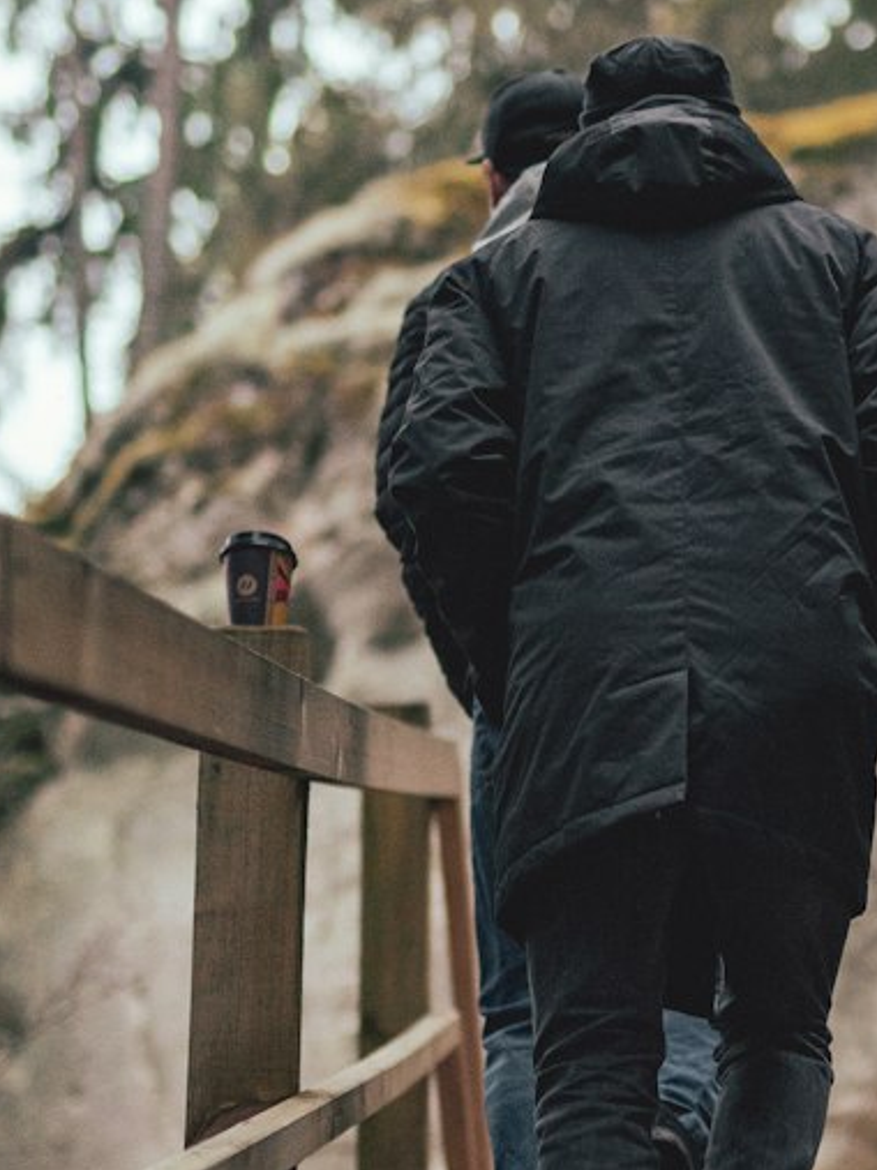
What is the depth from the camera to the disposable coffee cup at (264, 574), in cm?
436.3
